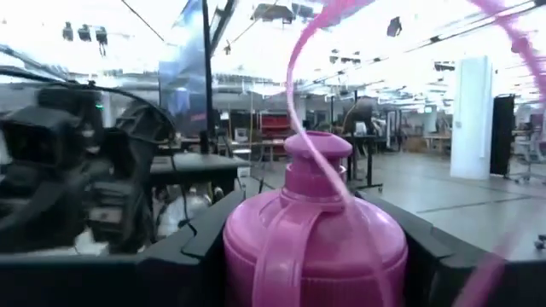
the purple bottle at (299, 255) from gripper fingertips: 0.051m
